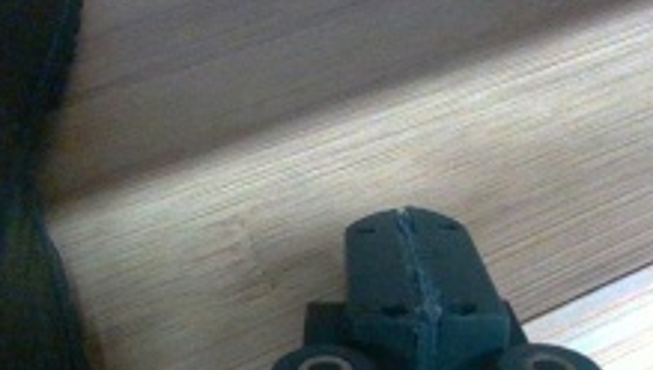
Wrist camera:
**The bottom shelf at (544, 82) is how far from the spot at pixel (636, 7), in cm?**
3 centimeters

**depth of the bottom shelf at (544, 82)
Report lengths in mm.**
141 millimeters

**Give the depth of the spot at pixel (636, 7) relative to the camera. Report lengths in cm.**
15 centimeters

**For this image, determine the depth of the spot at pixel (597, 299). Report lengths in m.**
0.11 meters

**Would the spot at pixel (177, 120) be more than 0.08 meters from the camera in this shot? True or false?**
true

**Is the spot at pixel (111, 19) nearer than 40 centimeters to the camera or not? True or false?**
true

